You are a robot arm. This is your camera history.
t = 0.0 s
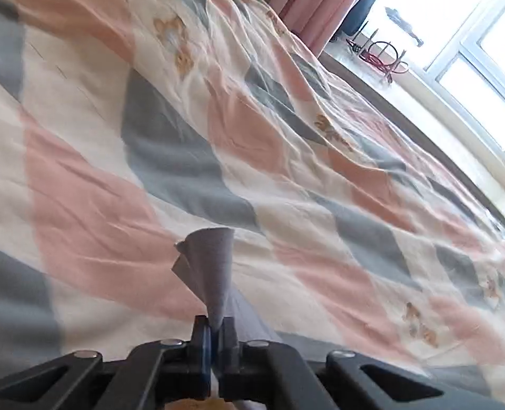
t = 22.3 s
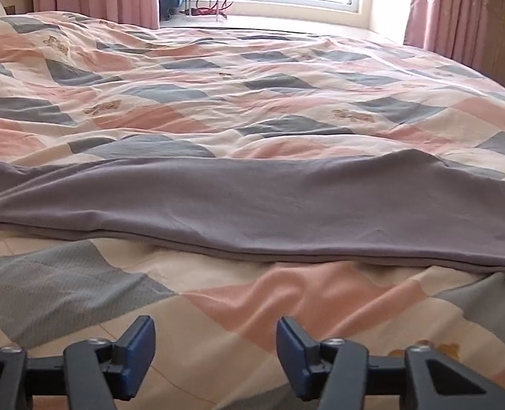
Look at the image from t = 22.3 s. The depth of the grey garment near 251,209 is 42 cm.
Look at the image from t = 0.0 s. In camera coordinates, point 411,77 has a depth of 206 cm.
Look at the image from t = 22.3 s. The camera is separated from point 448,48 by 203 cm.
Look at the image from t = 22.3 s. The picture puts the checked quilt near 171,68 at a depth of 97 cm.
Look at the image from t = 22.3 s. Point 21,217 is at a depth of 36 cm.
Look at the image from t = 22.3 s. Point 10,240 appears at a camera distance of 35 cm.
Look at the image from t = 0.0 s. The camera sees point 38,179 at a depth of 21 cm.
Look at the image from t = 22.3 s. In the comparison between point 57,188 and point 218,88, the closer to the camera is point 57,188.
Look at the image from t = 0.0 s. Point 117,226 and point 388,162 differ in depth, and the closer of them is point 117,226.
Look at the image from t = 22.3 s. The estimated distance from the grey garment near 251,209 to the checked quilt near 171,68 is 70 cm.
